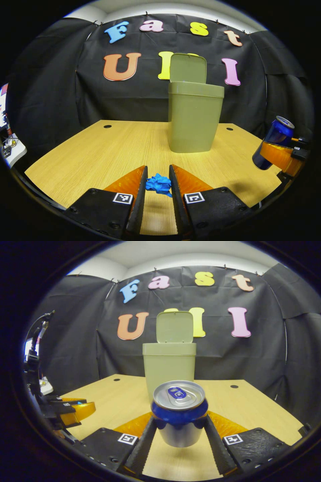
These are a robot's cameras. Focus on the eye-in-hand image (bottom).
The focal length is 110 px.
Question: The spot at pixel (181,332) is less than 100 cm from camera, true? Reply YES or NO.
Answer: YES

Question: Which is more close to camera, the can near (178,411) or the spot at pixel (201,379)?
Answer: The can near (178,411)

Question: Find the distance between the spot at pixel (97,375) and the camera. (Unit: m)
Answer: About 0.964 m

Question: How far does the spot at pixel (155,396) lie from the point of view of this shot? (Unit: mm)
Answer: About 111 mm

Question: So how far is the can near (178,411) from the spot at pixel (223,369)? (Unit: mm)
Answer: About 776 mm

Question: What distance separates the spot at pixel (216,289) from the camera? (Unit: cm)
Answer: About 65.2 cm

